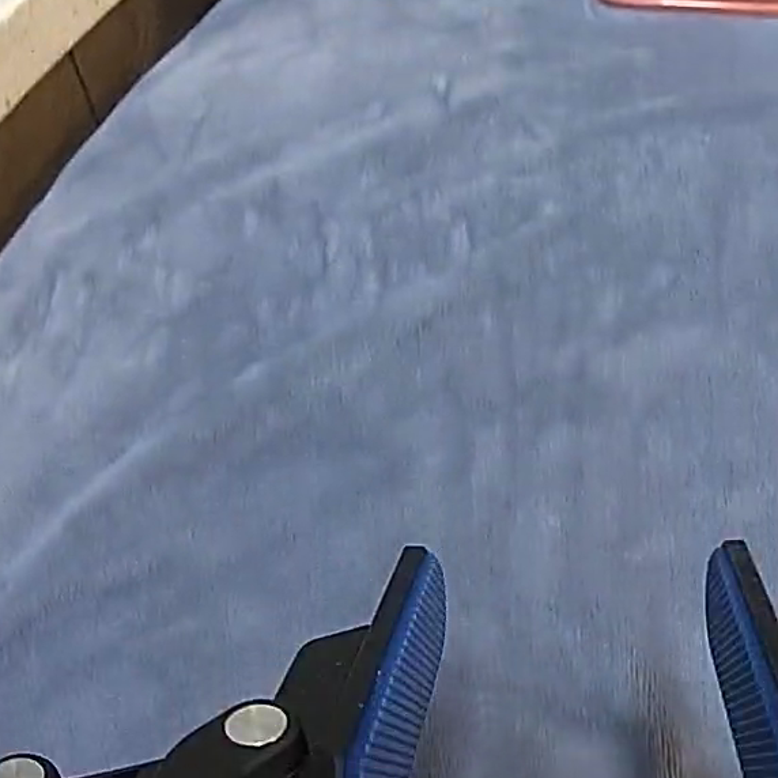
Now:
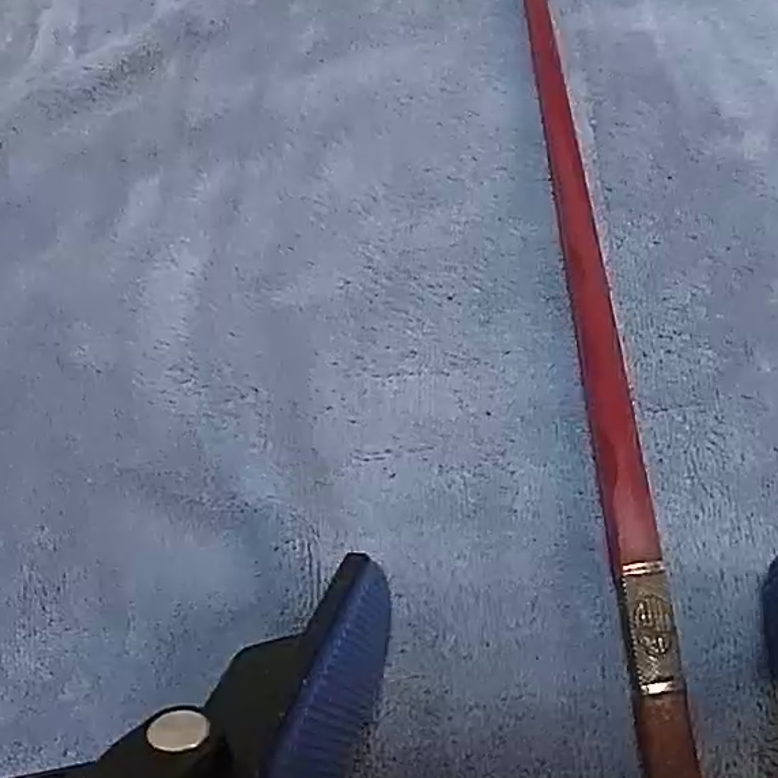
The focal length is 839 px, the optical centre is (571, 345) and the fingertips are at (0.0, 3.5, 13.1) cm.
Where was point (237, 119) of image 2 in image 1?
[565, 383]
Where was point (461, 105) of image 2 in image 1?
[752, 390]
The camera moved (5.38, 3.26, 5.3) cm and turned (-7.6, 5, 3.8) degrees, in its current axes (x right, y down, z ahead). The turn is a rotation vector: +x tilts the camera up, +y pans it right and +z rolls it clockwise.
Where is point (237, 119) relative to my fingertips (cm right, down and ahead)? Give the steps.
Same point in image 1: (565, 383)
Lens distortion: too large to triangulate
Depth by eye: about 17.5 cm
Right of the camera: about -7.6 cm
Down from the camera: about -5.1 cm
From the fingertips = (right, down, depth) - fingertips = (-7.6, -5.1, 17.5) - (0.0, 3.5, 13.1) = (-7.6, -8.6, 4.4) cm
Between the fingers? no
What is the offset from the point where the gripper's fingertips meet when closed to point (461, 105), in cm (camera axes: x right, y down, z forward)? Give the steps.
Same point in image 1: (752, 390)
Lens distortion: small
With the camera's turn undone = (752, 390) rotated by (7.6, -5, -3.8) degrees = (676, 269)
Parallax in x = 676 - 461 = 215 px
Pixels from centre = 676 - 571 = 105 px
Depth = (focal length * move right - pixels from centre * move ahead) / parallax = (839 * 5.38 - 105 * 5.3) / 215 = (4513.82 - 556.5) / 215 = 3957.32 / 215 = 18.4 cm
Right of the camera: about -2.5 cm
Down from the camera: about -5.4 cm
From the fingertips = (right, down, depth) - fingertips = (-2.5, -5.4, 18.4) - (0.0, 3.5, 13.1) = (-2.5, -8.9, 5.3) cm
Between the fingers? no
